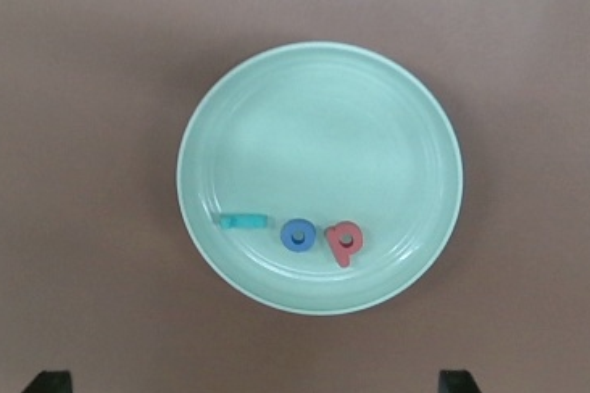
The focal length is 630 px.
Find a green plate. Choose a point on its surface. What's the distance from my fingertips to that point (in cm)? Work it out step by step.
Where the fingertips would meet: at (257, 384), depth ≈ 16.4 cm
Green plate: at (318, 132), depth ≈ 44.6 cm
Ahead = object depth - fingertip depth = 44.6 - 16.4 = 28.2 cm
Right of the fingertips ≈ 2.6 cm
Down from the fingertips ≈ -7.4 cm
Straight-line distance = sqrt(ahead^2 + right^2 + down^2) = sqrt(28.2^2 + 2.6^2 + (-7.4)^2) = 29.3 cm
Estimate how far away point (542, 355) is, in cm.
48.4
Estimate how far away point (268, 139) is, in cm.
44.8
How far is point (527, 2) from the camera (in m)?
0.421
